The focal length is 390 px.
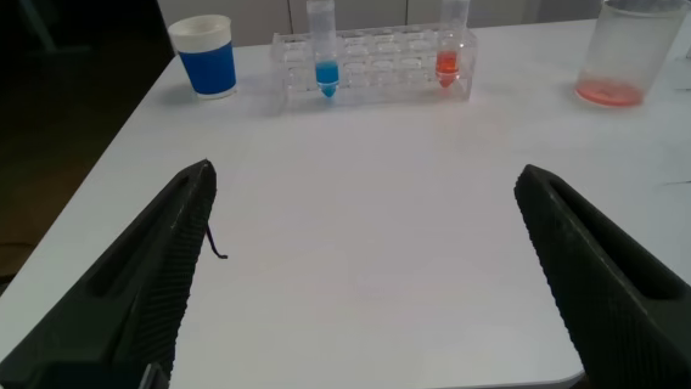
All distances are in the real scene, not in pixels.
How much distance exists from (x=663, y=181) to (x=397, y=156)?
0.24 meters

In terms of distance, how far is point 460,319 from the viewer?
0.879 feet

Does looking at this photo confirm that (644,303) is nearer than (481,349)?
Yes

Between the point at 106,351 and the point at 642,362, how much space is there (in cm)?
8.9

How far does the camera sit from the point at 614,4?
0.43 meters

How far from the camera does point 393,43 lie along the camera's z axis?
46.8 centimetres

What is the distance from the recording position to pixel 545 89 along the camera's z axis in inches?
19.54

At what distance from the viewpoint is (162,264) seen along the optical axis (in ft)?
0.25

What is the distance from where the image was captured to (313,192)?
369 millimetres

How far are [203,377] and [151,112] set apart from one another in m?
0.38

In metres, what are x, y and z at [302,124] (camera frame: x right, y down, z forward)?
(-0.051, -0.082, 0.461)

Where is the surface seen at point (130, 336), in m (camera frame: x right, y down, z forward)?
(-0.036, 0.024, 0.064)

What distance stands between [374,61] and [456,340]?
0.32 meters

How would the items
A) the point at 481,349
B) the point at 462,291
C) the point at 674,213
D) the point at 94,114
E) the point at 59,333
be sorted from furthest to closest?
the point at 94,114 → the point at 674,213 → the point at 462,291 → the point at 481,349 → the point at 59,333

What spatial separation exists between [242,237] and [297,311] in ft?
0.29

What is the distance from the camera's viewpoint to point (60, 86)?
242.7 centimetres

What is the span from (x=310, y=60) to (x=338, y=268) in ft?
0.86

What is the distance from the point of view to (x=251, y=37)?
1.31 m

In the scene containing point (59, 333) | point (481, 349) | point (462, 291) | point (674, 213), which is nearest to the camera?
point (59, 333)

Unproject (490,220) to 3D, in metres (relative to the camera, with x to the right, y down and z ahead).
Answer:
(0.121, 0.022, 0.333)

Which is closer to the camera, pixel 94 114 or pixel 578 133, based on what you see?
pixel 578 133

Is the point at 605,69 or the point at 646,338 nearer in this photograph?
the point at 646,338

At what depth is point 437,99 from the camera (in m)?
0.49
